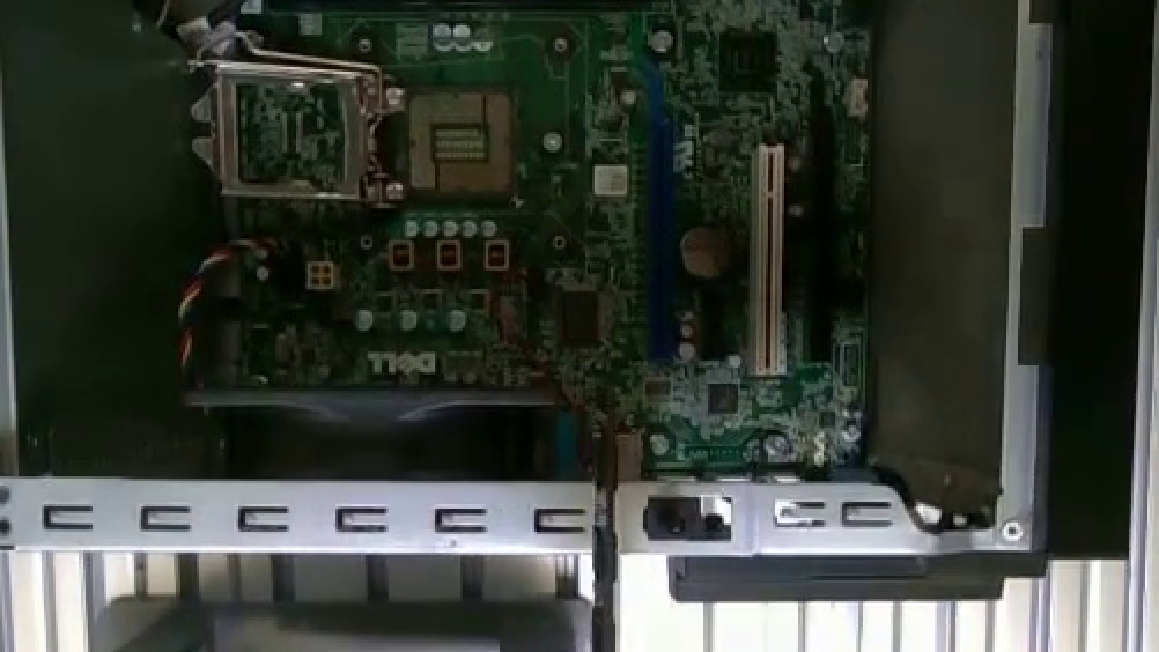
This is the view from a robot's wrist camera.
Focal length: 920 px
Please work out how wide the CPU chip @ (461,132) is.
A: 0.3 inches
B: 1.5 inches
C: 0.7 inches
B
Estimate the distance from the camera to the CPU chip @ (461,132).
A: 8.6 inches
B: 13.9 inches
B
